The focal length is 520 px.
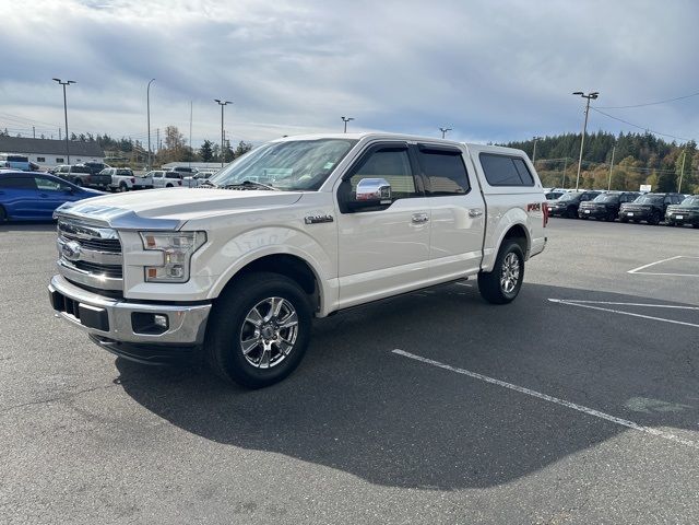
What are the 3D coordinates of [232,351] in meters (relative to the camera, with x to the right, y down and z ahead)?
(-0.87, 0.66, 3.86)

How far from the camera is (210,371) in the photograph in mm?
4477

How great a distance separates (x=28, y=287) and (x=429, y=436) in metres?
6.43

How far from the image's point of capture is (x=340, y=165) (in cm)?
468

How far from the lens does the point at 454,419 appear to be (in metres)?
3.76

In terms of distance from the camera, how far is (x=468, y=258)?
20.5 ft

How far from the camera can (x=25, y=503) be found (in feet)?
8.89

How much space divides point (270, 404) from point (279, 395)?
16 cm

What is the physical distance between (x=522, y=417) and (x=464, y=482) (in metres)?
1.04

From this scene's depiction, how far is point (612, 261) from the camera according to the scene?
12.0 metres

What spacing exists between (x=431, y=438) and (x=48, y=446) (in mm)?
2442

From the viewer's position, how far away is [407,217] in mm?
5203

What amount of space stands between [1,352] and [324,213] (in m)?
3.27

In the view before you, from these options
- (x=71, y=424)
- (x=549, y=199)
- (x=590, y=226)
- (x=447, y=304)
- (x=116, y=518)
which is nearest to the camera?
(x=116, y=518)

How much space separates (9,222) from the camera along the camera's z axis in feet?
48.6

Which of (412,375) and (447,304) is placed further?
(447,304)

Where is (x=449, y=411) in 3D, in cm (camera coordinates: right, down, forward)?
(74, 111, 388)

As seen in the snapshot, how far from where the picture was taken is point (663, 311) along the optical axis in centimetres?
729

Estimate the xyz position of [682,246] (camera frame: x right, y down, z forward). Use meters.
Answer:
(10.56, -0.50, 16.58)

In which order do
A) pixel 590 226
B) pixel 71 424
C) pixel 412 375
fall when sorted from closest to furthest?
pixel 71 424 < pixel 412 375 < pixel 590 226

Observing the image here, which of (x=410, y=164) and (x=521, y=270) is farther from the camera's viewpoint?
(x=521, y=270)

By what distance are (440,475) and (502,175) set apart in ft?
16.1

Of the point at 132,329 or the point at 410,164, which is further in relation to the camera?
the point at 410,164
